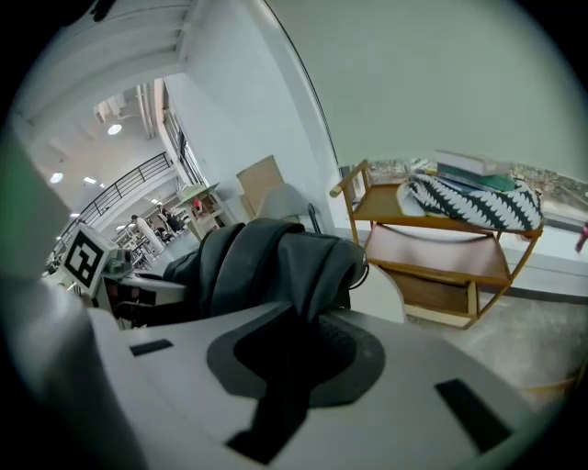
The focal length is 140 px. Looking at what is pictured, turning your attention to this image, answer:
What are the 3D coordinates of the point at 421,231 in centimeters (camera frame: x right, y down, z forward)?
(65.6, -1.6, 59.0)

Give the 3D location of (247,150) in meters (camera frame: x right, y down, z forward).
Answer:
(-0.444, -0.759, 1.086)

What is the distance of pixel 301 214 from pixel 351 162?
20.60 inches

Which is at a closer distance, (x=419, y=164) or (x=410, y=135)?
(x=410, y=135)

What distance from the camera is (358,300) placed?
18.60 inches

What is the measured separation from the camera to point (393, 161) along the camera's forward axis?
65.7 cm

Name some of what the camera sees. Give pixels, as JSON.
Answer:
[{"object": "straps", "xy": [267, 258]}]

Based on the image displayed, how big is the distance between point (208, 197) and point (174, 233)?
3.979 metres

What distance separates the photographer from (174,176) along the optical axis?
15.987ft

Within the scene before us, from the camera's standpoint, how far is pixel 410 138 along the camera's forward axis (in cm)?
51.4

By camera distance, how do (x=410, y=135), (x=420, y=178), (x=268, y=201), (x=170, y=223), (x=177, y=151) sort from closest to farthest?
(x=420, y=178) < (x=410, y=135) < (x=268, y=201) < (x=177, y=151) < (x=170, y=223)

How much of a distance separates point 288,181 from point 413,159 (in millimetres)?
846

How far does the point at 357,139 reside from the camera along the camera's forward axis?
2.306 ft

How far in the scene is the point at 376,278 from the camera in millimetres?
507

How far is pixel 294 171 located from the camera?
925 mm

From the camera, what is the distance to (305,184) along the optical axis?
937 millimetres

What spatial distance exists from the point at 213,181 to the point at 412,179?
2.645 m

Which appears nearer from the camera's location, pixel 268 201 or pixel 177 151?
pixel 268 201
